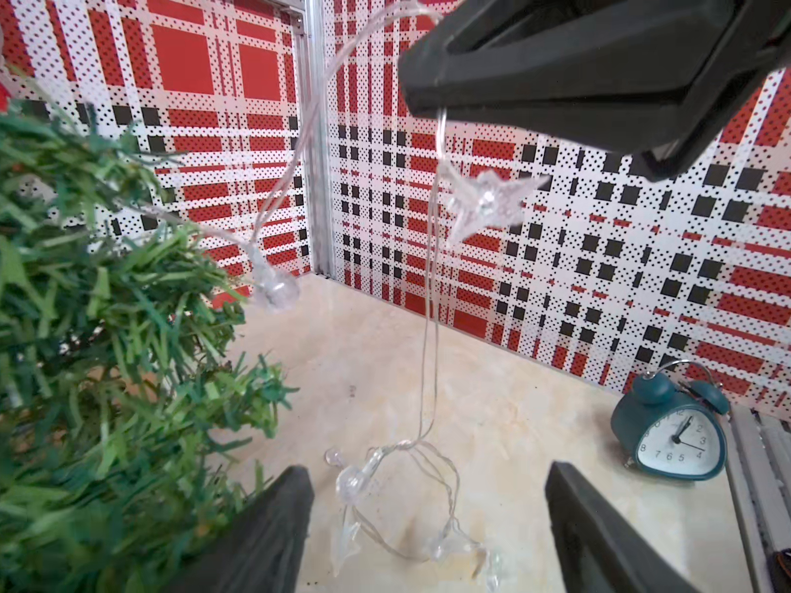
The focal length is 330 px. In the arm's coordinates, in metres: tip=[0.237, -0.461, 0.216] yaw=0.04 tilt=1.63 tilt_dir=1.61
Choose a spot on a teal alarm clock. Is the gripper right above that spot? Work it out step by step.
Teal alarm clock: at (664, 423)
Going straight down, the gripper lands: below the image
Error right in the image ≈ 0.238 m
Error up in the image ≈ 0.181 m
Image right, in the arm's axes = (cos(yaw), sin(yaw)) = (cos(0.04), sin(0.04)) = (0.999, 0.040)
Image up, in the arm's axes = (-sin(yaw), cos(yaw)) = (-0.040, 0.999)
Move = error right * image right + error up * image up = 0.238 * (0.999, 0.040) + 0.181 * (-0.040, 0.999) = (0.231, 0.190) m
Target = tip + move = (0.237, -0.461) + (0.231, 0.190) = (0.468, -0.271) m
Distance to move = sqrt(0.231^2 + 0.190^2) = 0.299 m
Lined up (within 0.02 m)? 0.299 >= 0.02, so no
